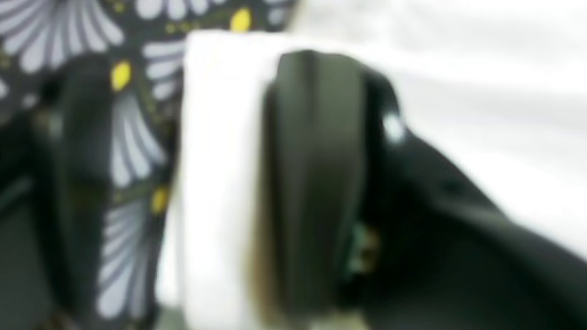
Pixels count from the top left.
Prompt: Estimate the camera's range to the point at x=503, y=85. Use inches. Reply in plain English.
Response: The point at x=503, y=85 appears at a camera distance of 4.6 inches.

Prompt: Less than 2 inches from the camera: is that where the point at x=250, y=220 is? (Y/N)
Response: N.

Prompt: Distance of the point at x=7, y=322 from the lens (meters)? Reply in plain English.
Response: Along the camera's viewing axis, the point at x=7, y=322 is 0.083 meters out.

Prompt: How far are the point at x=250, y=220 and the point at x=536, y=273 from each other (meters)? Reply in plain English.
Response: The real-world distance between the point at x=250, y=220 and the point at x=536, y=273 is approximately 0.051 meters.

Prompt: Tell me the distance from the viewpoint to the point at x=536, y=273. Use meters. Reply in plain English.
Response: In this image, the depth of the point at x=536, y=273 is roughly 0.069 meters.

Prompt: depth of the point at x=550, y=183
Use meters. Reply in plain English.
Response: The estimated depth of the point at x=550, y=183 from the camera is 0.117 meters.

